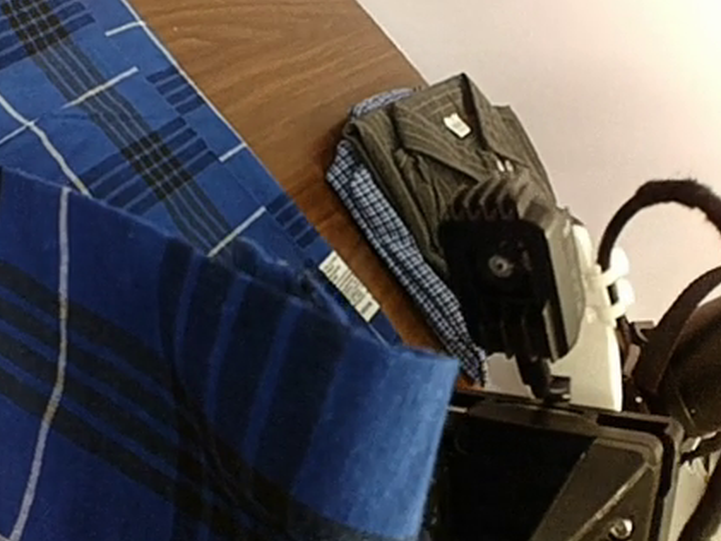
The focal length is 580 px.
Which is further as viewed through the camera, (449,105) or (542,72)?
(542,72)

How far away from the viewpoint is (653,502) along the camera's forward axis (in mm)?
153

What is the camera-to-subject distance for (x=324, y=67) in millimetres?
530

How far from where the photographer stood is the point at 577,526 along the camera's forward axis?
0.140 m

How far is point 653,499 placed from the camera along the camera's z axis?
0.151 meters

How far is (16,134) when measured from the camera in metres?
0.265

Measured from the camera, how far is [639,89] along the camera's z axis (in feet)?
2.000

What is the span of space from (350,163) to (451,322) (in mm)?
146

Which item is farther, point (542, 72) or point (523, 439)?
point (542, 72)

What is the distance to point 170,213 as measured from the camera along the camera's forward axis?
322mm

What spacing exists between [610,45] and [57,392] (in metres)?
0.663

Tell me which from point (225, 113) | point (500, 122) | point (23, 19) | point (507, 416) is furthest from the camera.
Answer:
point (500, 122)

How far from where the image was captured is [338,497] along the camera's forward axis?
8.2cm

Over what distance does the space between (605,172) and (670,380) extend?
1.718ft

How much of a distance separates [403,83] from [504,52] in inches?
5.97

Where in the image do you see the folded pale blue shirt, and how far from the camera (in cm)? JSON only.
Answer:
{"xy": [389, 235], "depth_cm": 44.1}

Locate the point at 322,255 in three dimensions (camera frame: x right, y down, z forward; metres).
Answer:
(-0.025, -0.010, 0.385)

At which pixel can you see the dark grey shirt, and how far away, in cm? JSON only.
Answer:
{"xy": [429, 154], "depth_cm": 45.0}

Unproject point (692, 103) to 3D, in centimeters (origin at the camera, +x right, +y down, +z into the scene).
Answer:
(38.9, -20.1, 58.4)
